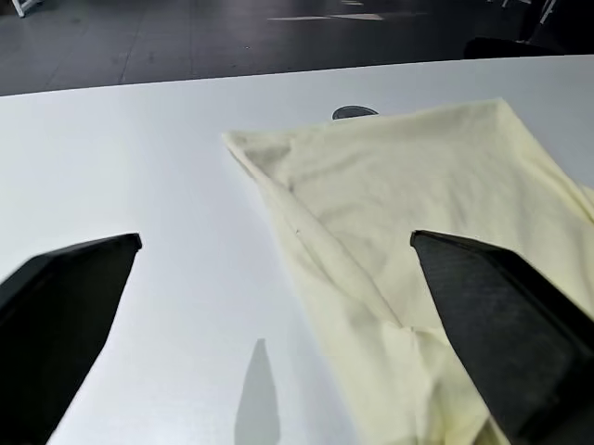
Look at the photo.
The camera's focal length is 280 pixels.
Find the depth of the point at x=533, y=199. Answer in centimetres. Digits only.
26.9

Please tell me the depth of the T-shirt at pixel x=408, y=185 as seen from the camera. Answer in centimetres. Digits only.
27.9

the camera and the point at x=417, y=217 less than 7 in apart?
nope

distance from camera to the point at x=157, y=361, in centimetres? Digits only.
16.6

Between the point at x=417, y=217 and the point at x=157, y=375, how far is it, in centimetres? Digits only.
22.8

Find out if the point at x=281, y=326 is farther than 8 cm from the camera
yep

